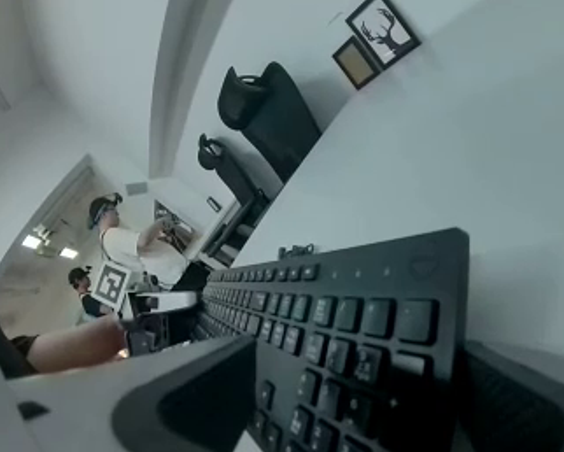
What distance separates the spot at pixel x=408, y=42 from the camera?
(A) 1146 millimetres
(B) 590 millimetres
(B) 590 millimetres
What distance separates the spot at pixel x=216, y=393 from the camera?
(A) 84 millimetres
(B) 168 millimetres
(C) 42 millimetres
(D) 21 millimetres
(A) 84 millimetres
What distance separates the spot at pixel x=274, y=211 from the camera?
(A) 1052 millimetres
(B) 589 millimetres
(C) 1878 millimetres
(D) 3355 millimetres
(B) 589 millimetres
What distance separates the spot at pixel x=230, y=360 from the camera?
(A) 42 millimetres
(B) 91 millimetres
(B) 91 millimetres
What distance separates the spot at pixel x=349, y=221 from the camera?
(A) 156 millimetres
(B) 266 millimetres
(B) 266 millimetres
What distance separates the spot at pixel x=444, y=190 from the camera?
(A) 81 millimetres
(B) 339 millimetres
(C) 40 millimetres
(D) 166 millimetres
(D) 166 millimetres
